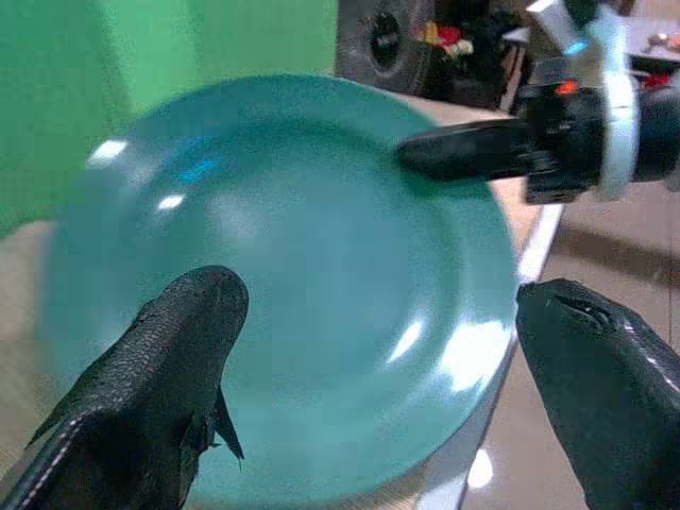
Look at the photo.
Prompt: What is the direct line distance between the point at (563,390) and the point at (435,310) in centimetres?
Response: 14.7 centimetres

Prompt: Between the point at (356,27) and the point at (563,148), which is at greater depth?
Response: The point at (356,27)

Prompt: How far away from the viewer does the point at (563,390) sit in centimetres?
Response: 8.3 centimetres

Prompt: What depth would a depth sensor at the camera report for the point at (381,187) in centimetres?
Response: 25.5 centimetres

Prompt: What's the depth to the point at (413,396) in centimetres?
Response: 20.5 centimetres

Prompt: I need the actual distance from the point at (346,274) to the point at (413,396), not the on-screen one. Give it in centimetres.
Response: 7.5 centimetres

